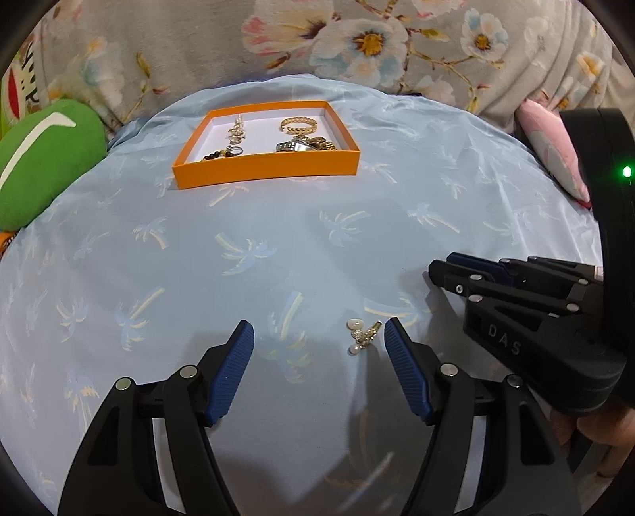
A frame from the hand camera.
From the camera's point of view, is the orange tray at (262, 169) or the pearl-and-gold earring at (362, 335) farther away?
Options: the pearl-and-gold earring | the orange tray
the orange tray
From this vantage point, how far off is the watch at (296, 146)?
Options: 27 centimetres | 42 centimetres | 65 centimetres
27 centimetres
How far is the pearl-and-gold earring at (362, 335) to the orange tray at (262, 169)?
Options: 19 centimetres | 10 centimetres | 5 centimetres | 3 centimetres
19 centimetres
